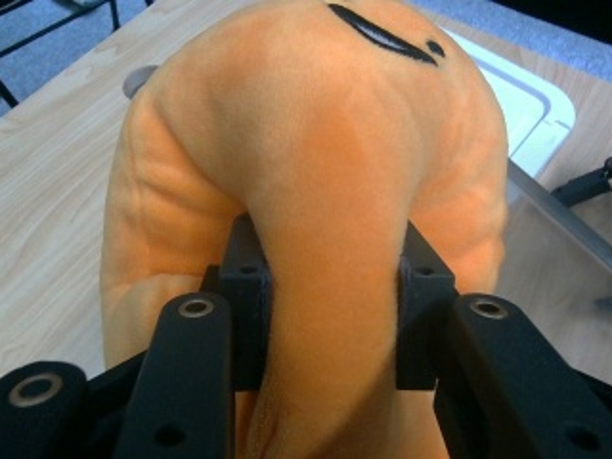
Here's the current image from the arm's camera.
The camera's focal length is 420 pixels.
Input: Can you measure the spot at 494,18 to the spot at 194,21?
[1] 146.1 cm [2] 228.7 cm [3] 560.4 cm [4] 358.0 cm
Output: 1
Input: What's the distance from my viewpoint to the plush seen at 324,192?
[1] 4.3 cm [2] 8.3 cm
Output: 2
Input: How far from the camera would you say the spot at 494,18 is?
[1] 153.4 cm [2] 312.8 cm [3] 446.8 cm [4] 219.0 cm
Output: 1
